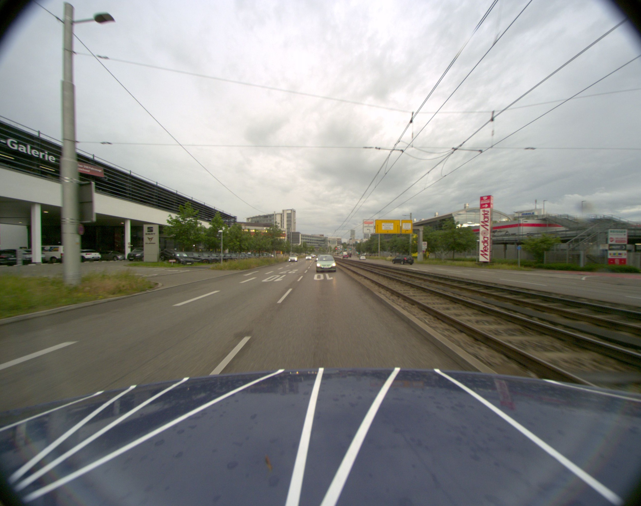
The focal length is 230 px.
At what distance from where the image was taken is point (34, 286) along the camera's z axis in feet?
25.0

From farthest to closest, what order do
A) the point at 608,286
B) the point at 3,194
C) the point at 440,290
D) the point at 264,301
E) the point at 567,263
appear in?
the point at 567,263 > the point at 3,194 > the point at 608,286 > the point at 440,290 > the point at 264,301

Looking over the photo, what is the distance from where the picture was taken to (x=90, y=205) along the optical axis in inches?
355

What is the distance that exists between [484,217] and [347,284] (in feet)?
96.0

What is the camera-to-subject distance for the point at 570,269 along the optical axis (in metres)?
25.7

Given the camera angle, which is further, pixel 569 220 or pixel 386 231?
pixel 569 220

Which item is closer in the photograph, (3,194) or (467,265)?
(3,194)

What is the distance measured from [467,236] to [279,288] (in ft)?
126

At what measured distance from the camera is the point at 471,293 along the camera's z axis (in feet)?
28.9

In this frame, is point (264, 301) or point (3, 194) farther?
point (3, 194)

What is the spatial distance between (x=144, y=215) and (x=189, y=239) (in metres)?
9.22

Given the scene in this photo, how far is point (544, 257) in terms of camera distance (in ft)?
98.9

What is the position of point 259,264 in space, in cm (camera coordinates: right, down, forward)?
(-851, 121, 3065)

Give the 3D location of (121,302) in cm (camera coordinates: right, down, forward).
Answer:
(-793, 186, 891)

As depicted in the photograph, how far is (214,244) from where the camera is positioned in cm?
4385

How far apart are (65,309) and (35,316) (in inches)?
33.5

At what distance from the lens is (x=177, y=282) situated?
14.6 metres

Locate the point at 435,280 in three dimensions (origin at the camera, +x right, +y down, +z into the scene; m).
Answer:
(7.03, 1.53, 13.86)

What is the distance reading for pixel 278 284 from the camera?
43.1 ft

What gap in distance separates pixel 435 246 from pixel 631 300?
4002 cm

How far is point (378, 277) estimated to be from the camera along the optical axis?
1556cm

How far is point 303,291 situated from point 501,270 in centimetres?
2618

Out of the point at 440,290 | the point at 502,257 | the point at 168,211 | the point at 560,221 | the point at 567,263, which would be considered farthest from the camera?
the point at 560,221
